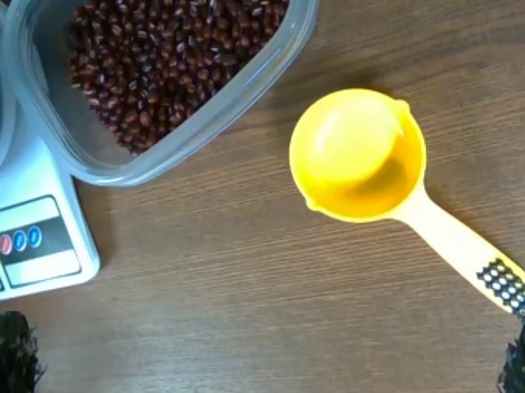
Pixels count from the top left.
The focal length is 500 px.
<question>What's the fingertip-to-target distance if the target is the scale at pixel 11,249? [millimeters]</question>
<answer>308</answer>
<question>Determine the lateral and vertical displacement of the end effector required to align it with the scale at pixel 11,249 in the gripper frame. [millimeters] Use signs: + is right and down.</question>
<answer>[-183, 127]</answer>
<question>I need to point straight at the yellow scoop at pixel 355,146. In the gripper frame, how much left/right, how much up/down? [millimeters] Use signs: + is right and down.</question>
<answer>[38, 28]</answer>
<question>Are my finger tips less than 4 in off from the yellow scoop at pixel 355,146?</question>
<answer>No</answer>
